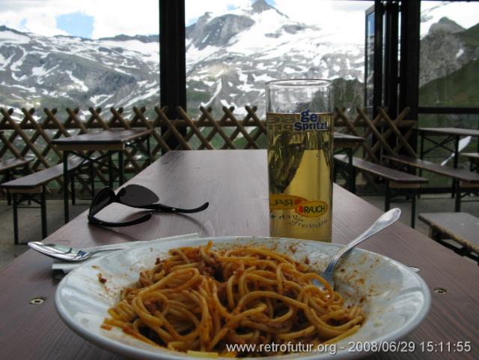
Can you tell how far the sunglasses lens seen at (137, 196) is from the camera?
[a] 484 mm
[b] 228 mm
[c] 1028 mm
[c] 1028 mm
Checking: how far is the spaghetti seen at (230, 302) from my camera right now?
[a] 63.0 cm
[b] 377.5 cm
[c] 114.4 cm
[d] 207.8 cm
[a] 63.0 cm
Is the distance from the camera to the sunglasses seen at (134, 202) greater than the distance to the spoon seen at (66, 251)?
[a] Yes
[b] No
[a] Yes
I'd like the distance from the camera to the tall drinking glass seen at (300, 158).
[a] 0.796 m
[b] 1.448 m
[a] 0.796 m
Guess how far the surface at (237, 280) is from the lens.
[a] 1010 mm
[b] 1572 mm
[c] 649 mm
[c] 649 mm
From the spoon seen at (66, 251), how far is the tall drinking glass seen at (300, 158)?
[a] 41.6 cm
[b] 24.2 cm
[b] 24.2 cm
